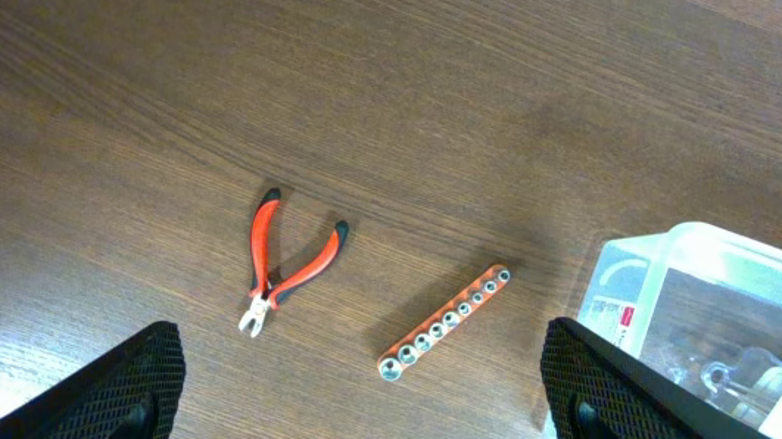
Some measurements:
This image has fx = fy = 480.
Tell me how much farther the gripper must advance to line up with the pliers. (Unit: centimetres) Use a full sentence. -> In the gripper's forward direction, the gap from the tips to the pliers measures 21.1 centimeters.
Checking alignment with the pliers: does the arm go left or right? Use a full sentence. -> Relative to my fingers, the pliers are on my left.
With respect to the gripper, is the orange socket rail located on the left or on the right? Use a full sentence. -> With respect to the fingers, the orange socket rail is located on the right.
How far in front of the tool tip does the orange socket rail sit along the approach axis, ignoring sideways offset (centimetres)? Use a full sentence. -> In the gripper's forward direction, the gap from the tips to the orange socket rail measures 20.8 centimeters.
